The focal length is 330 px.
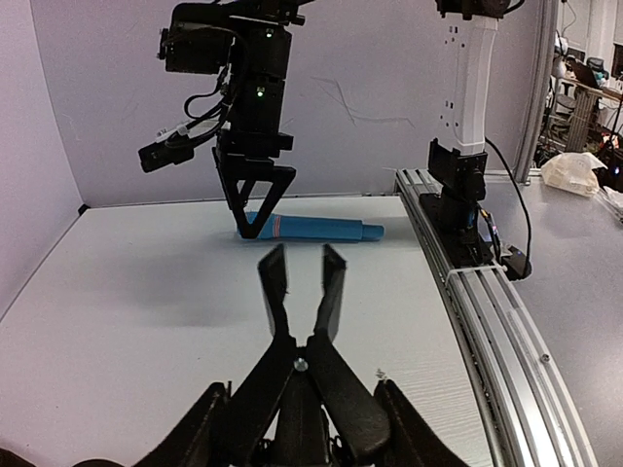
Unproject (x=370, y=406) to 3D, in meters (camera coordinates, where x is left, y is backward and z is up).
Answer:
(-0.016, -0.070, -0.042)

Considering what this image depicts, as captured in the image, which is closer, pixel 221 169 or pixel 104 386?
pixel 221 169

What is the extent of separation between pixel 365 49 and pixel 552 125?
4.018 metres

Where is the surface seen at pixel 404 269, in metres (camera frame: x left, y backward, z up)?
(-0.150, -0.470, -0.060)

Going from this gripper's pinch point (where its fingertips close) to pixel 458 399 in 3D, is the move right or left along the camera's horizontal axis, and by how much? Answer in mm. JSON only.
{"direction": "right", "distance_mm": 168}

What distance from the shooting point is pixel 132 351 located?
0.365 meters

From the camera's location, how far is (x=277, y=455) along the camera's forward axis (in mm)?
58

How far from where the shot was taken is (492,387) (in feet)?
0.968

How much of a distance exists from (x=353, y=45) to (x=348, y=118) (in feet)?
0.468

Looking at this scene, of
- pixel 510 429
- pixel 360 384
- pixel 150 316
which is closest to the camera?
pixel 360 384

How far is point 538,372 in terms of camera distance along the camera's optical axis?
291 mm

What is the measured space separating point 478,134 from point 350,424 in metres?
0.441

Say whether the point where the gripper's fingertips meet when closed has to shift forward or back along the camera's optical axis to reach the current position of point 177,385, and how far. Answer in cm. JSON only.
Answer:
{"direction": "forward", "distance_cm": 23.6}

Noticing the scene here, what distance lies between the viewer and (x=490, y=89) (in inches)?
22.24

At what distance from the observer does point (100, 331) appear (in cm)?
38.9

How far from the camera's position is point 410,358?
347 millimetres

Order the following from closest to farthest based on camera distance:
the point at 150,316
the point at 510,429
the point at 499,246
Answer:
the point at 510,429
the point at 150,316
the point at 499,246

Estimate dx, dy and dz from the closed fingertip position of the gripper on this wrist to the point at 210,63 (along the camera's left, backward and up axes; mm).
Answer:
(85, -182, 206)

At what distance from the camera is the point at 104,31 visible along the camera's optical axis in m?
0.491

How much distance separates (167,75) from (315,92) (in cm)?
28.7

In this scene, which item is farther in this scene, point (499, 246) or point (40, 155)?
point (40, 155)

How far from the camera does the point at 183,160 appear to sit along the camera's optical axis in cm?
30.9

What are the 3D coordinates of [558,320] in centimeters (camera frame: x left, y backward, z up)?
(-35.1, -34.9, -12.7)

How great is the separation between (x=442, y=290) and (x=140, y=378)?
0.410 meters

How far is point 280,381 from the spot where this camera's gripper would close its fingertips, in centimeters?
2.0

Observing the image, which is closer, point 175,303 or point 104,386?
point 104,386

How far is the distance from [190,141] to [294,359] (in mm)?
267
